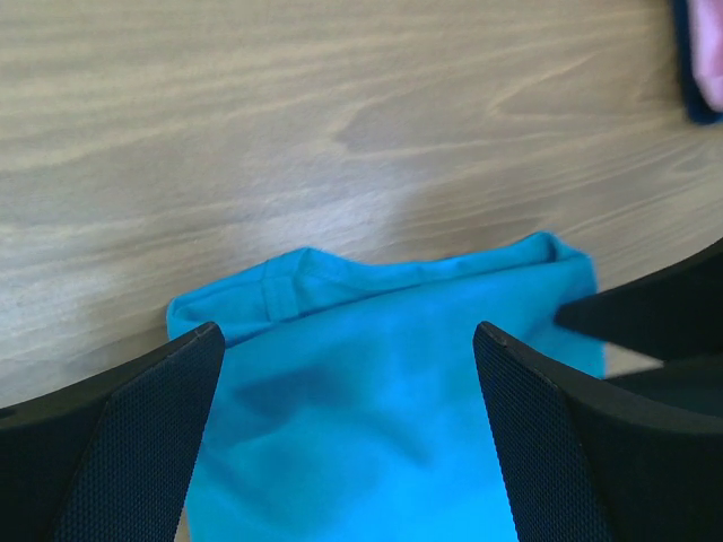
point column 680, row 29 distance to camera = 12.9 inches
closer: point column 411, row 372 or point column 32, row 173 = point column 32, row 173
point column 400, row 492 depth value = 8.5 inches
point column 471, row 154 distance to camera = 10.1 inches
point column 72, row 75 depth value = 6.9 inches
point column 158, row 355 camera distance = 4.4 inches
